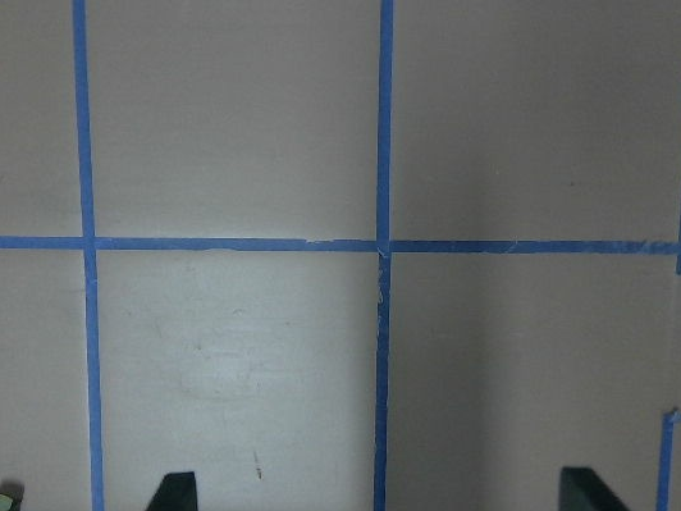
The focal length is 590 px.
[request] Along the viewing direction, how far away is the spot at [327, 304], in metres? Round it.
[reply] about 0.49 m
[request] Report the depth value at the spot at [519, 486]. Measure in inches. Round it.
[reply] about 20 in
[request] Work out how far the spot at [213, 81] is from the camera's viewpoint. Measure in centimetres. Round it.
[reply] about 47 cm
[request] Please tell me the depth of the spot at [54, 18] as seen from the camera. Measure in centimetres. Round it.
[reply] about 46 cm
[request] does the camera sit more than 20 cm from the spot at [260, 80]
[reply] yes
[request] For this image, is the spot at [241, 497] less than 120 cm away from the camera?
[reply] yes
